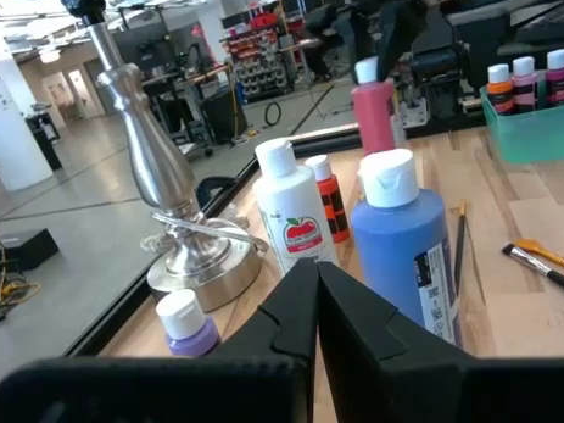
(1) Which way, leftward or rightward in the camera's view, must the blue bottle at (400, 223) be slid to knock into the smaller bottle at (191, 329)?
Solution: leftward
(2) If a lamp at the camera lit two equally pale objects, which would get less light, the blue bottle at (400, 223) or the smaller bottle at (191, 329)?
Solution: the smaller bottle
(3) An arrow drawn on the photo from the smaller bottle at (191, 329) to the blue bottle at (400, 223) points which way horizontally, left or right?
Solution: right
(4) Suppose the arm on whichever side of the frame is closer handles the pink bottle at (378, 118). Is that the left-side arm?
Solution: no
